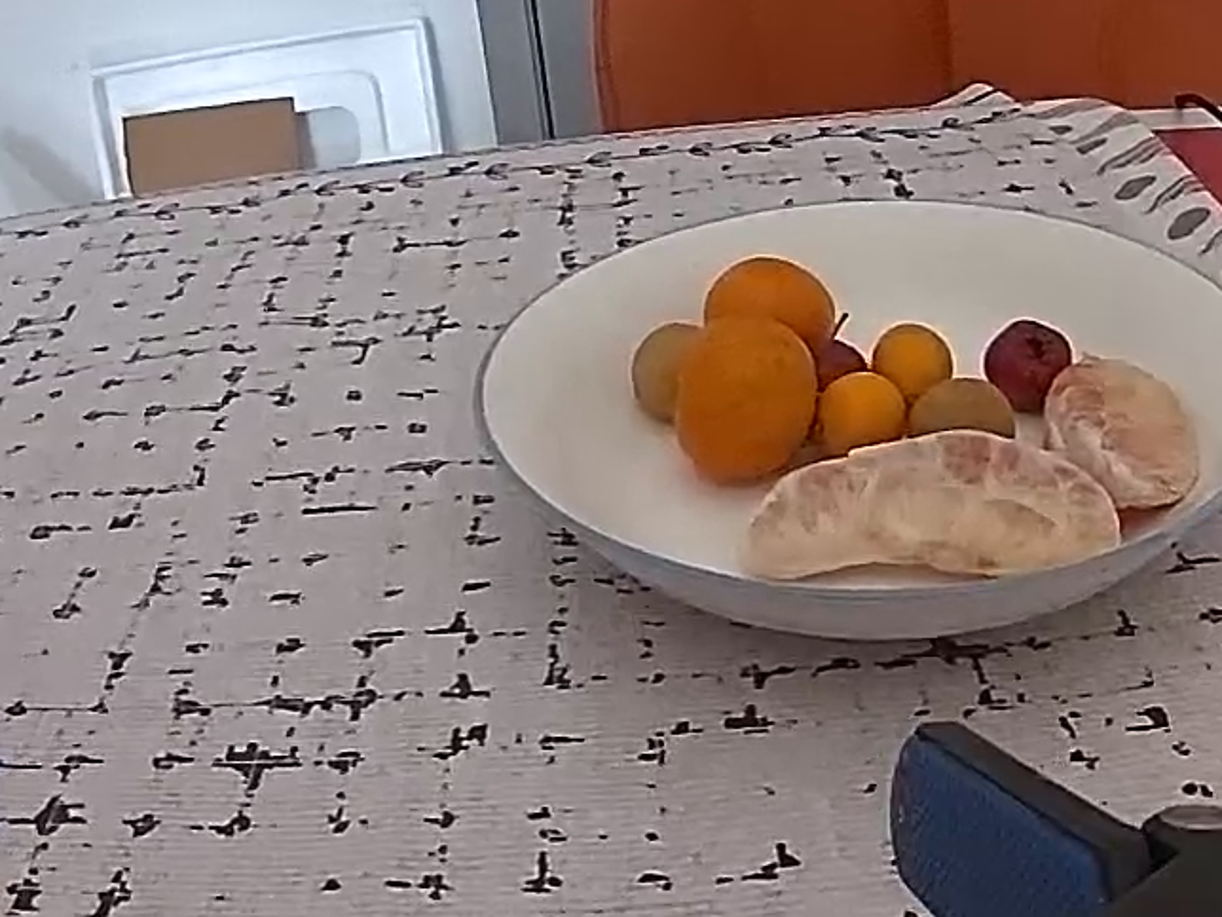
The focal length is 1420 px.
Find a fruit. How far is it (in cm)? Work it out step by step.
Position in the image: (744, 392)
Edge pixels: (738, 483), (755, 317)
Span in pixels = sqrt((755 - 738)^2 + (483 - 317)^2) = 167 px
Real span: about 4.3 cm
Depth = focal length * real span / span in pixels = 1420 * 4.3 / 167 = 36.6 cm
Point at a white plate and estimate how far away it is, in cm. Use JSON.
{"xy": [1186, 331], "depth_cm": 34.3}
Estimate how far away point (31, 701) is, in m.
0.34
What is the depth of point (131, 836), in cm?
28.8
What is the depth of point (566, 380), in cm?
38.7
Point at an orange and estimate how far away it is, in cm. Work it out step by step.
Position in the image: (765, 289)
Edge pixels: (714, 282), (837, 314)
Span in pixels = sqrt((837 - 714)^2 + (314 - 282)^2) = 127 px
Real span: about 3.7 cm
Depth = focal length * real span / span in pixels = 1420 * 3.7 / 127 = 41.4 cm
